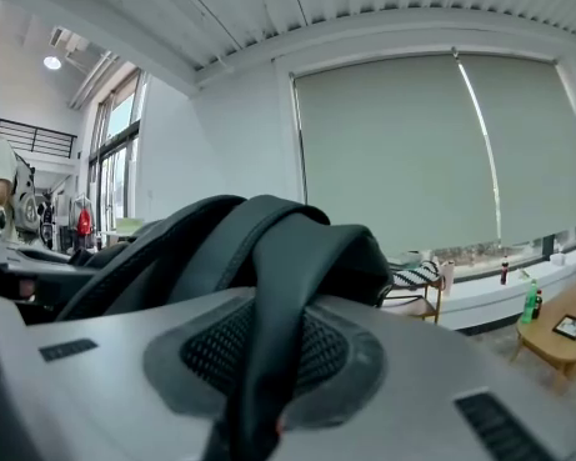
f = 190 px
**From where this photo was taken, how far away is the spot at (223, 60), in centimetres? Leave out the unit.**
143.2

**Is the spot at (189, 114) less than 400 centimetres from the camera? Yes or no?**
Yes.

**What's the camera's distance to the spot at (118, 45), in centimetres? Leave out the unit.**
72.8

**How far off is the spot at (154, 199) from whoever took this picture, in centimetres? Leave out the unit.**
209.8

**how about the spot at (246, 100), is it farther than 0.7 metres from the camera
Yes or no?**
Yes.

